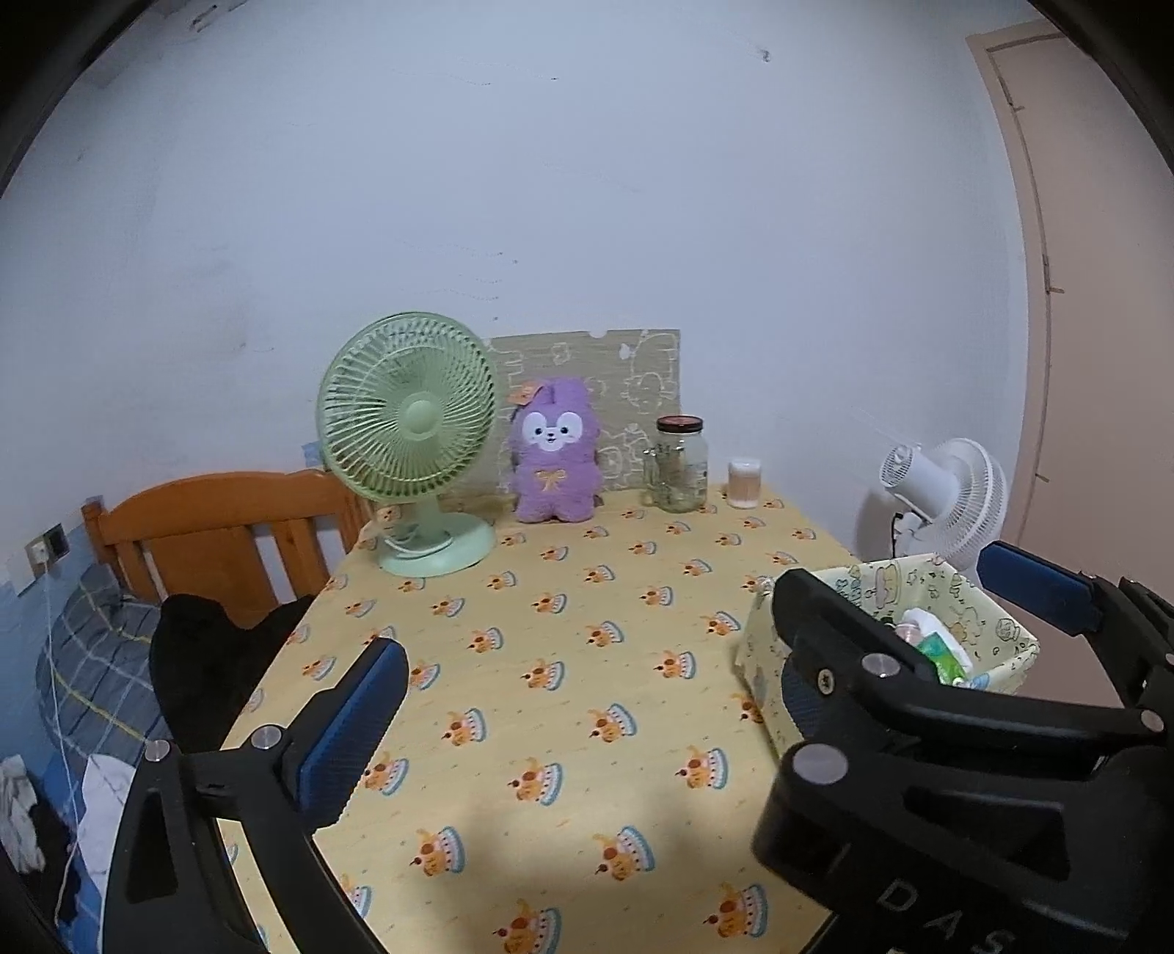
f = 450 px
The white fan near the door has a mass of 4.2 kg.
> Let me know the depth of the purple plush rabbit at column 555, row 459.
0.654 m
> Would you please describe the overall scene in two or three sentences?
A table with a patterned yellow covering stands against a pale wall, with several household items along its far end and a patterned open bin at the right. A wooden chair with clothing and fabric around it is on the left, and a pinkish door is on the right. Black gripper arms with blue pads reach into the foreground.
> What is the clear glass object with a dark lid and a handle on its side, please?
A glass jar with a handle.
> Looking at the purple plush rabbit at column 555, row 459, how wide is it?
0.118 m
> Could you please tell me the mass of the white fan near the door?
The white fan near the door has a mass of 4.2 kg.
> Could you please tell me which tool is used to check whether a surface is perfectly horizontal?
A spirit level.
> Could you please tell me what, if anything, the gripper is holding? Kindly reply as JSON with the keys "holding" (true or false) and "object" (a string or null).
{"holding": false, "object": null}
